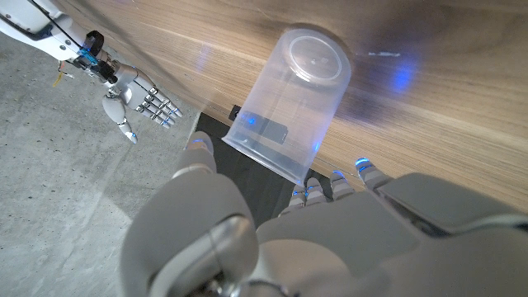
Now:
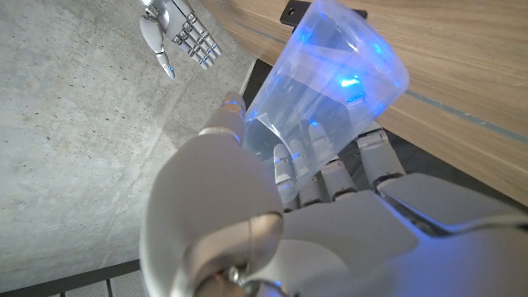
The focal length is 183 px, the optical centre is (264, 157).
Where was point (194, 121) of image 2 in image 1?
[140, 177]
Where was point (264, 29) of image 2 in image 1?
[211, 105]
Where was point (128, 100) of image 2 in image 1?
[59, 171]
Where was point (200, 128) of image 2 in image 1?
[148, 182]
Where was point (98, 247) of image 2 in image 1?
out of view
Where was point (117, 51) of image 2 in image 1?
[47, 125]
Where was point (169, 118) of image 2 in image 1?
[111, 180]
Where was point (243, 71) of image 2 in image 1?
[189, 122]
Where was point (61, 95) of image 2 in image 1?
out of view
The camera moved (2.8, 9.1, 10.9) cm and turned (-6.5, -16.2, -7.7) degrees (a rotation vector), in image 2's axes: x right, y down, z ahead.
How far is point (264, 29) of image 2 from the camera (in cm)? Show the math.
In image 1: (211, 105)
Lens distortion: small, but non-square pixels can throw off triangulation
Estimated depth ≈ 53.2 cm
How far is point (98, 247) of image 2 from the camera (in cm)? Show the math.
In image 1: out of view, so can't triangulate
Estimated depth ≈ 105.2 cm
